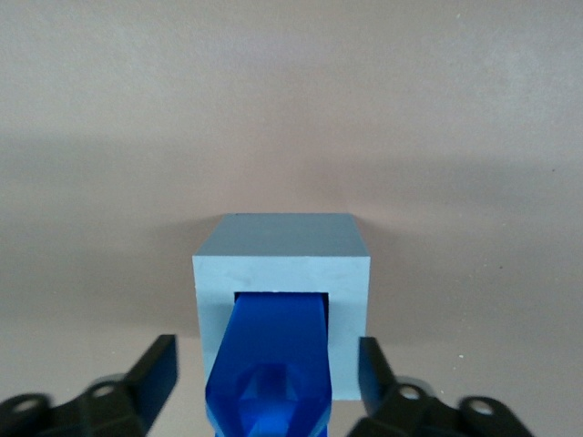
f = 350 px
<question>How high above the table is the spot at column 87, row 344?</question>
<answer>0.0 centimeters</answer>
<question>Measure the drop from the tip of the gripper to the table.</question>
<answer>11.0 centimeters</answer>
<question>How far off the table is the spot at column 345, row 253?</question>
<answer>7.4 centimeters</answer>
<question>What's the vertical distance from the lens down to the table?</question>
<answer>24.3 centimeters</answer>
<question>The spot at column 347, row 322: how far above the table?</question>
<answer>7.9 centimeters</answer>
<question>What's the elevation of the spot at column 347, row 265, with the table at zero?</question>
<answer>7.8 centimeters</answer>
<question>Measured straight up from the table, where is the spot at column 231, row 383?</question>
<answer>13.7 centimeters</answer>
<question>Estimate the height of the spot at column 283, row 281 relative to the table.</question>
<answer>7.8 centimeters</answer>
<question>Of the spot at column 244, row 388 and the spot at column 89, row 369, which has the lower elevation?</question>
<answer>the spot at column 89, row 369</answer>
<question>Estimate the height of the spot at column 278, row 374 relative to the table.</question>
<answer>13.3 centimeters</answer>
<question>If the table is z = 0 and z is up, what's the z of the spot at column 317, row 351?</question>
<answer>12.1 centimeters</answer>
